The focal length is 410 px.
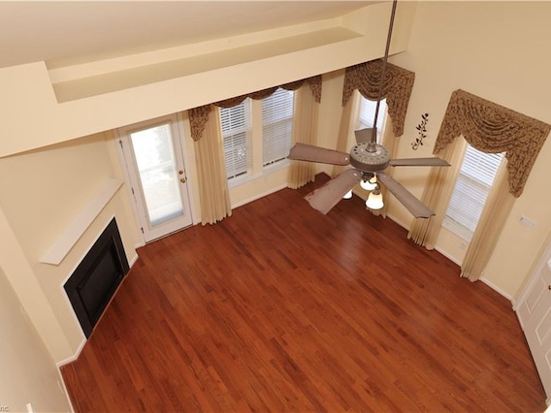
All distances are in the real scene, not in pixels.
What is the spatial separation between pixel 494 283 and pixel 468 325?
0.88m

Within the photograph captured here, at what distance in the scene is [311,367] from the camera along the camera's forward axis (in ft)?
16.4

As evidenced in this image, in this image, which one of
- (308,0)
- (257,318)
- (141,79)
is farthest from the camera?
(257,318)

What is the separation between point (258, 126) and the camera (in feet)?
22.5

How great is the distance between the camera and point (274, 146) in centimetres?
739

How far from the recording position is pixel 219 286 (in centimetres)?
597

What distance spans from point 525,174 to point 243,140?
13.5 feet

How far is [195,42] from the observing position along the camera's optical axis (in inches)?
176

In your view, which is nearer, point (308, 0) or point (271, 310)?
point (308, 0)

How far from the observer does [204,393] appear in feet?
15.6

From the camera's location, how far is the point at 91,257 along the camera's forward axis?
5.18 m

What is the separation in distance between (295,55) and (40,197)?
10.3 feet

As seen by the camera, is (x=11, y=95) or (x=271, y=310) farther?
(x=271, y=310)

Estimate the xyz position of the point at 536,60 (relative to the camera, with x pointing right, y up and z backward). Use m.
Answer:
(2.88, 1.61, -4.51)

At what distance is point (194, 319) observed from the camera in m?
5.52

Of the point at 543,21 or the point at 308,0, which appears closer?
the point at 308,0

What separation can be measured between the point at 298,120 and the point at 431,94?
222cm

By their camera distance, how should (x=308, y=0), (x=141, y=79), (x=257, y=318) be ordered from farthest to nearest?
(x=257, y=318) > (x=141, y=79) > (x=308, y=0)

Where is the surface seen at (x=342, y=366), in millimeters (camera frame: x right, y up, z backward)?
(819, -1947, -5013)

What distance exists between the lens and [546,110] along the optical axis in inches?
181

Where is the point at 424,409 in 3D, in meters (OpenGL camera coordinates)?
(1.67, -2.28, -4.61)

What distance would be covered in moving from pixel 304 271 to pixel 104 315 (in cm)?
281

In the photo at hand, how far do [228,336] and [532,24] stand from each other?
503 cm
